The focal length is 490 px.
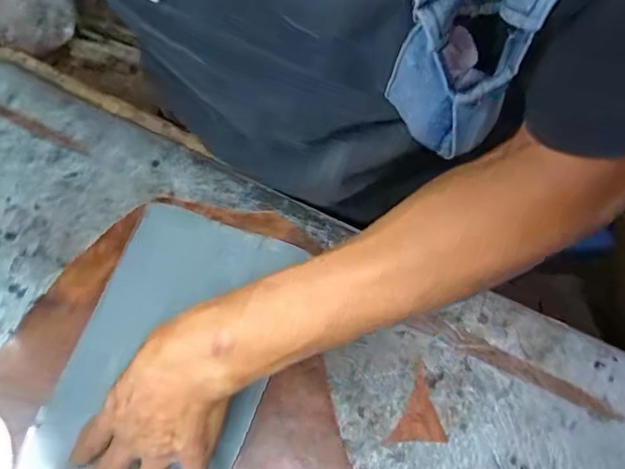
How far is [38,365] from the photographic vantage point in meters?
0.402

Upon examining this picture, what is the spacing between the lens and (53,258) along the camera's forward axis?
436 millimetres

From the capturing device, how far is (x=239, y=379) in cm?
27.8

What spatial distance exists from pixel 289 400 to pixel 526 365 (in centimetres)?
19.8

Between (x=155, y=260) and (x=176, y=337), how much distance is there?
0.168m

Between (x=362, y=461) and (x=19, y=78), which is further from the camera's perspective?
(x=19, y=78)

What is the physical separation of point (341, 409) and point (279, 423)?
5.1cm

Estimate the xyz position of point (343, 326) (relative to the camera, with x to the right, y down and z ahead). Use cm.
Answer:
(1.7, 5.2, 27.3)

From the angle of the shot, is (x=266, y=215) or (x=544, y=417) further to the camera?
(x=266, y=215)

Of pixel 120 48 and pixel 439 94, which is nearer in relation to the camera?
pixel 439 94

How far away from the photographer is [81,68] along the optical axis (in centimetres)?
169.0

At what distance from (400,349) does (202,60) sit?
0.884 ft

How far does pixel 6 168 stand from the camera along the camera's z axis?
1.539 feet

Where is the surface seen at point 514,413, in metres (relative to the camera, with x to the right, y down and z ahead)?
(0.163, 0.145, 0.385)

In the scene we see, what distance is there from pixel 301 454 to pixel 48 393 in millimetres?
205

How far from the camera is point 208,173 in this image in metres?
0.469

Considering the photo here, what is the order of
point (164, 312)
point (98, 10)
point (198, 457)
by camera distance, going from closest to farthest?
point (198, 457), point (164, 312), point (98, 10)

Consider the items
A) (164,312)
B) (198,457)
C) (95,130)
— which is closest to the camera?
(198,457)

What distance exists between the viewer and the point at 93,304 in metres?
0.419

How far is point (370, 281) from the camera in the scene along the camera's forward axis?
0.257 m

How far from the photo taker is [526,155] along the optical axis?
24.6 cm

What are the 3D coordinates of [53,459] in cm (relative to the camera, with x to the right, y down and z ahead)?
(-19.4, 16.9, 37.4)

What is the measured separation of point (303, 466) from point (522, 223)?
0.812ft
